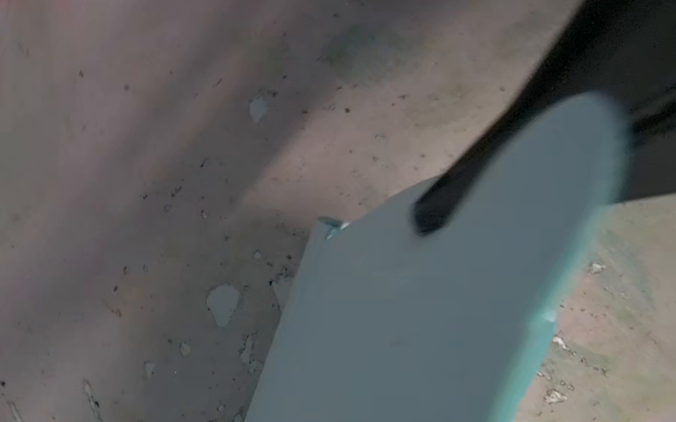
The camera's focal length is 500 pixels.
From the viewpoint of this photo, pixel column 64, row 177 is 28 centimeters away.
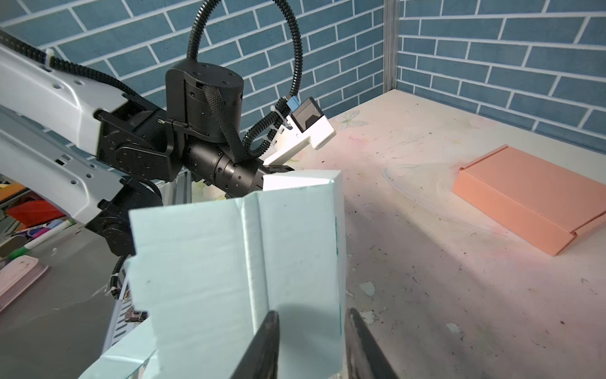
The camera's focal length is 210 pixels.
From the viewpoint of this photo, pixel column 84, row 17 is 42 centimeters away.
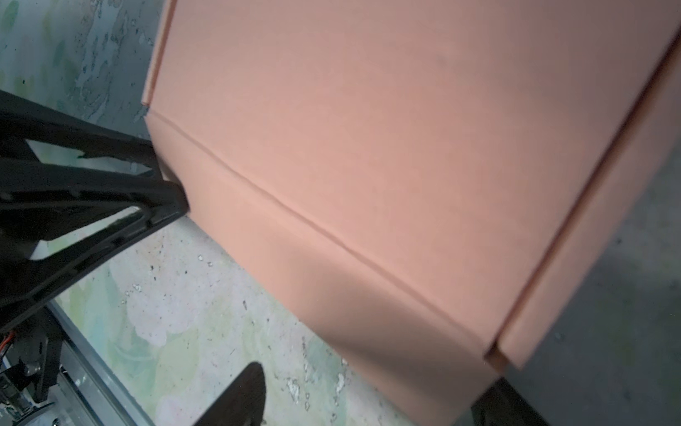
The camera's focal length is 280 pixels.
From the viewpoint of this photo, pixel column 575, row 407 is 8 centimeters away.
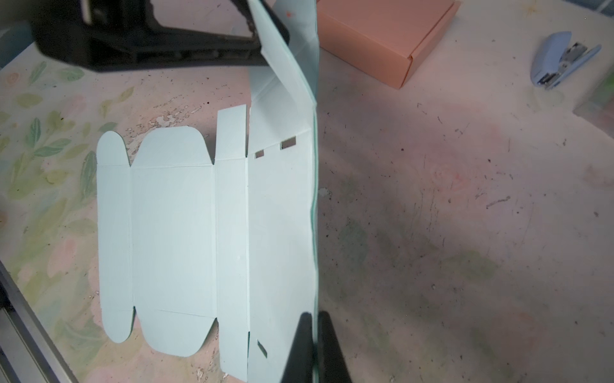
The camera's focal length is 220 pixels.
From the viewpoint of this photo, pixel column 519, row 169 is 24 centimeters away.
